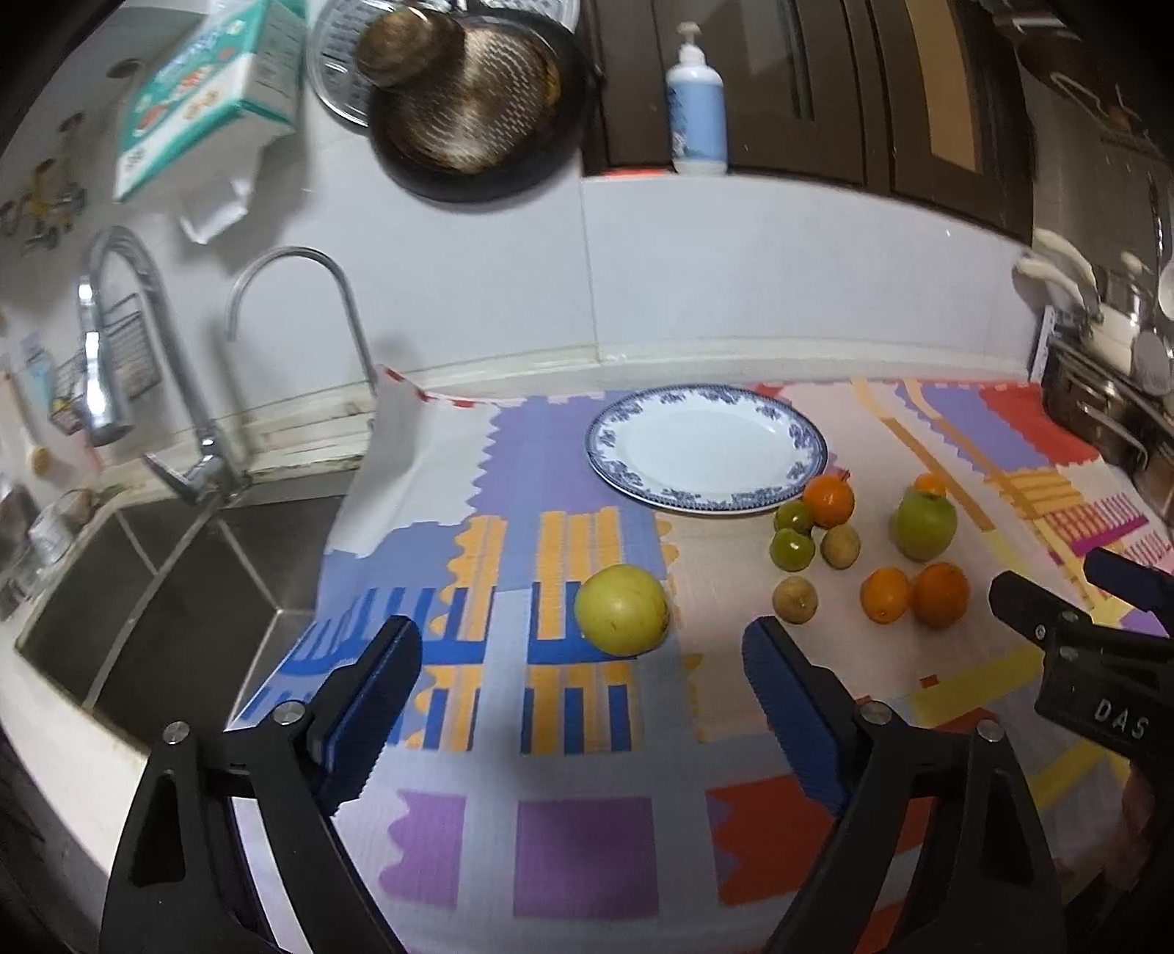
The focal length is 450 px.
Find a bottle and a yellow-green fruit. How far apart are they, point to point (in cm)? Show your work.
Bottle: at (698, 144), depth ≈ 34.1 cm
Yellow-green fruit: at (621, 607), depth ≈ 22.0 cm
Difference across the image ≈ 42.5 cm
Depth difference = 34.1 - 22.0 = 12.1 cm
Straight-line distance = √(difference across the image² + depth difference²) = √(42.5² + 12.1²) = 44.2 cm
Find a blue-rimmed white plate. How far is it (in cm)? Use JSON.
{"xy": [687, 448], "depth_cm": 39.8}
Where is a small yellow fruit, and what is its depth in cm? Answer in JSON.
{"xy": [797, 601], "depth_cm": 23.0}
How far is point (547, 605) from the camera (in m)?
0.275
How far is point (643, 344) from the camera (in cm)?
47.4
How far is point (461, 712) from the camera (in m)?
0.218
